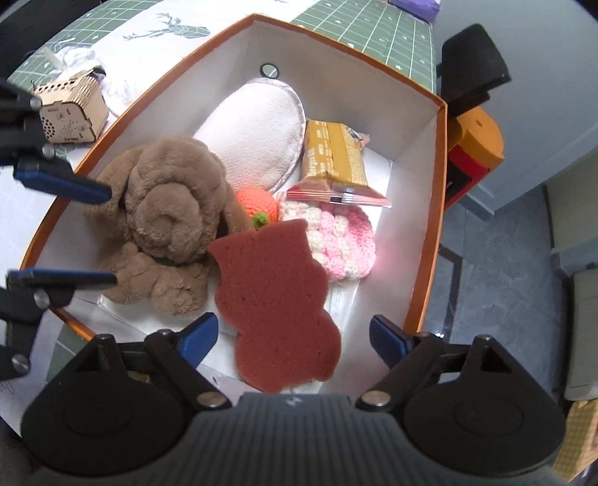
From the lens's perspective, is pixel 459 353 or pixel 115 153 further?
pixel 115 153

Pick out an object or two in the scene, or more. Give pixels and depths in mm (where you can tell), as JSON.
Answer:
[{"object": "small wooden house", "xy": [69, 112]}, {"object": "brown plush toy", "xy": [168, 209], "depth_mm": 153}, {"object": "orange crochet ball", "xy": [260, 202], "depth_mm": 226}, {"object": "dark red sponge", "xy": [277, 299], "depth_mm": 171}, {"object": "orange box", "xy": [336, 41], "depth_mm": 208}, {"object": "yellow snack packet", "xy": [333, 153], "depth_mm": 235}]

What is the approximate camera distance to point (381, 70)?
218mm

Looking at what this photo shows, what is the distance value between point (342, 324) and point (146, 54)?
45.7 cm

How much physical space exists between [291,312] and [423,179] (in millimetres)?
155

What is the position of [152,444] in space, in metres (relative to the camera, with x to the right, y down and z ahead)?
(-0.027, 0.036, 0.038)

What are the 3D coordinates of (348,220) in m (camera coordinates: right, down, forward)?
(0.050, -0.029, 0.257)

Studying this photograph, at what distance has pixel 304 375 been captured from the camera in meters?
0.188

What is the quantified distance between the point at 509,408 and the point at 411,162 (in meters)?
0.261

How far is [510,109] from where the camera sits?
76.7 centimetres

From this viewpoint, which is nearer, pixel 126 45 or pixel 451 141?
pixel 126 45

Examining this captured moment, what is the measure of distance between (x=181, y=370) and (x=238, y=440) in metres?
0.031

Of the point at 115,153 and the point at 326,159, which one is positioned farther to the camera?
the point at 326,159

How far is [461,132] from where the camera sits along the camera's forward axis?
0.696 metres

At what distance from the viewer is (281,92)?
0.237 metres

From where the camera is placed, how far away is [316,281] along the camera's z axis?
0.173 meters

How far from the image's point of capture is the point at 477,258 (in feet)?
4.214

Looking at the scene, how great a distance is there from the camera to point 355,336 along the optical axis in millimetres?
218
